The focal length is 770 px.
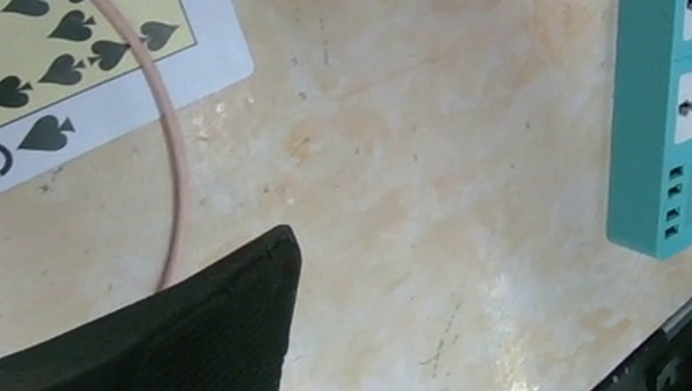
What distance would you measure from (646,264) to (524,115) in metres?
0.147

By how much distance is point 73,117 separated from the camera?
0.219m

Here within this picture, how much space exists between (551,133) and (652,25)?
6.7 centimetres

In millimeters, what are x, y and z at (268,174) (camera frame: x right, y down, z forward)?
(-24, -7, 257)

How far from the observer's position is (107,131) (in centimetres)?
22.5

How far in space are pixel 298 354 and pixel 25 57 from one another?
0.134 meters

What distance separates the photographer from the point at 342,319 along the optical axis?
293 mm

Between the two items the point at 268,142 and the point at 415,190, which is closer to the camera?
the point at 268,142

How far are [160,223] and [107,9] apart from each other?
64 mm

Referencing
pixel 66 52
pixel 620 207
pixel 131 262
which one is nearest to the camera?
pixel 66 52

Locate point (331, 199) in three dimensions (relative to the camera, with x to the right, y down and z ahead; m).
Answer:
(-0.004, 0.001, 0.274)

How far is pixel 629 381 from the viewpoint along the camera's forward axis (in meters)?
0.426

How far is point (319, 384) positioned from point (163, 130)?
0.116 m

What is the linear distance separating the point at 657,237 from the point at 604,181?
3.8 centimetres

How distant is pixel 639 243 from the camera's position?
36.1cm

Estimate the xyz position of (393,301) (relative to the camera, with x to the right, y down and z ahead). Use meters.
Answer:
(0.020, 0.041, 0.304)

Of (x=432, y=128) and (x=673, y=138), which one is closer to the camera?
(x=432, y=128)

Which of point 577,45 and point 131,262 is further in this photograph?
point 577,45

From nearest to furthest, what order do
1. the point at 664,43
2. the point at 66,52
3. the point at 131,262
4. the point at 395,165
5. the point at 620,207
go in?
the point at 66,52 < the point at 131,262 < the point at 395,165 < the point at 664,43 < the point at 620,207

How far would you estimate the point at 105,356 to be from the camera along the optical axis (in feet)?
0.299

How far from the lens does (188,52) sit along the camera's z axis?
230mm

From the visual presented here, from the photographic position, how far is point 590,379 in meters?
0.405

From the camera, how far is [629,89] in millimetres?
339
